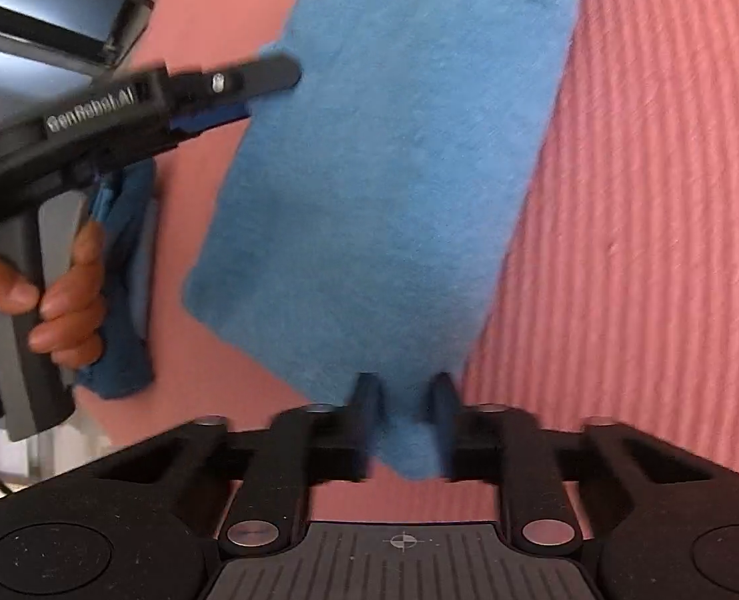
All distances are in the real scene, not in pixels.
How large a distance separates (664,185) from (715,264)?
0.03 metres

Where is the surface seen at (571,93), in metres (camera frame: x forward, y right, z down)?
(0.182, 0.082, -0.085)

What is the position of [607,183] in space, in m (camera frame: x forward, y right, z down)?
(0.170, 0.088, -0.043)

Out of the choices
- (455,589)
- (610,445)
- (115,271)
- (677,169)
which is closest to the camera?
(455,589)

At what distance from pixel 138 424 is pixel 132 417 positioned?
0.02m

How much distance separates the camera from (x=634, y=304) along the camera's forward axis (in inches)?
6.30

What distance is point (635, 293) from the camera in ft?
0.53

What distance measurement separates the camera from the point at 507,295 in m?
0.20

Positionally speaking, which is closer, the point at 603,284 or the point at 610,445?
the point at 610,445

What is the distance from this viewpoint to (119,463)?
7.5cm

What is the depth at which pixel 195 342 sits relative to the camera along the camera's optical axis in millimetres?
389

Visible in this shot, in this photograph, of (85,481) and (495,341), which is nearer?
(85,481)

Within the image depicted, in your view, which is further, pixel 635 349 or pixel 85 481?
pixel 635 349

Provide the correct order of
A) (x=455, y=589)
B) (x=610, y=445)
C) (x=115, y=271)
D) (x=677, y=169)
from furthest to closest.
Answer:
(x=115, y=271)
(x=677, y=169)
(x=610, y=445)
(x=455, y=589)

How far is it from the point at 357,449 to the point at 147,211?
445mm

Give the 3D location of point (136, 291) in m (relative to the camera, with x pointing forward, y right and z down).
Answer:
(0.450, -0.225, -0.006)

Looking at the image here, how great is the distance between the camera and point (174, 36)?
58.2cm

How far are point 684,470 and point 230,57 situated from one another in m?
0.47

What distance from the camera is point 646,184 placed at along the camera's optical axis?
0.519ft

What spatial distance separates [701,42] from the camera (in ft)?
0.45

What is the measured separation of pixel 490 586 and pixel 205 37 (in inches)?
22.45

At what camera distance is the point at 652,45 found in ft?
0.51

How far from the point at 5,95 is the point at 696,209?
4.078 feet
